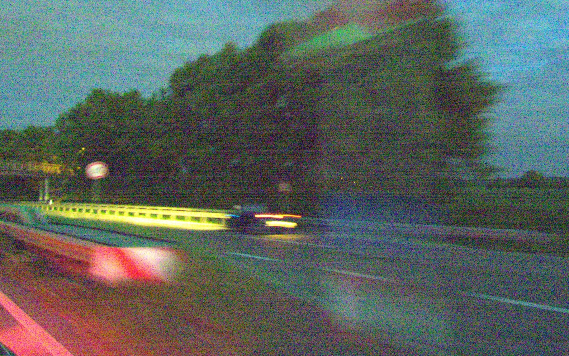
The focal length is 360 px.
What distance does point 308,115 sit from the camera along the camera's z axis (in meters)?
18.7

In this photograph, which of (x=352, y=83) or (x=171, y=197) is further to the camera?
(x=171, y=197)

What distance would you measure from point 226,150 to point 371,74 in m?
28.7

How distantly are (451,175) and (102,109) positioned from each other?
38712 millimetres

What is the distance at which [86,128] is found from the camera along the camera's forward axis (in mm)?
42627

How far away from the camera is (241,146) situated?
91.1ft

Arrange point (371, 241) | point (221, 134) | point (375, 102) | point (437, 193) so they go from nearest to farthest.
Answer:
point (375, 102), point (371, 241), point (437, 193), point (221, 134)

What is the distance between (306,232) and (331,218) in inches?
227

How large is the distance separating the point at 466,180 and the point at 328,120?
716cm

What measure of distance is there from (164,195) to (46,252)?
97.6 feet

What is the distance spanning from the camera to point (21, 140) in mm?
63677

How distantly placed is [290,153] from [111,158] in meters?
28.4

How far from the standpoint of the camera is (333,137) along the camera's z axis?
1820cm

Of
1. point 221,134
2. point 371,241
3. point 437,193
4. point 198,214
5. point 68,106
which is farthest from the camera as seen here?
point 68,106

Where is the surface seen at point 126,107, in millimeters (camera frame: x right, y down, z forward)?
(-18185, -7790, 42097)

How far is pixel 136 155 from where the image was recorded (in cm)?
4081

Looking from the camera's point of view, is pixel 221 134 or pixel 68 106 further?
pixel 68 106

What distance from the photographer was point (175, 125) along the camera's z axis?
31.4m

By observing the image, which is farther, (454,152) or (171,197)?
(171,197)

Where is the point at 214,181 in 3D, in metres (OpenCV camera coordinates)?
(-5.67, 0.32, 29.62)

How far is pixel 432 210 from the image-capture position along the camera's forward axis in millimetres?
17014

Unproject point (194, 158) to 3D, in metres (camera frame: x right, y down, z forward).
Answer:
(-7.05, -1.46, 28.38)

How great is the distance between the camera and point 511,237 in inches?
479
